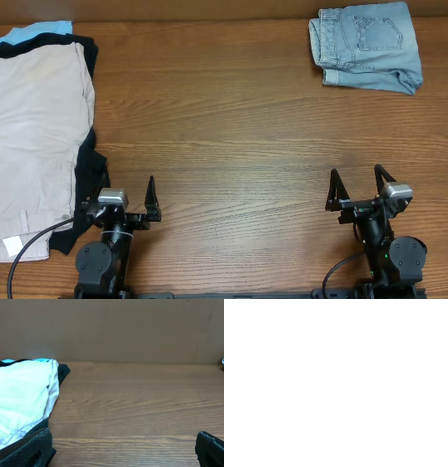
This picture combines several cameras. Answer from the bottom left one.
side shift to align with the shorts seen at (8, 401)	Left 232 mm.
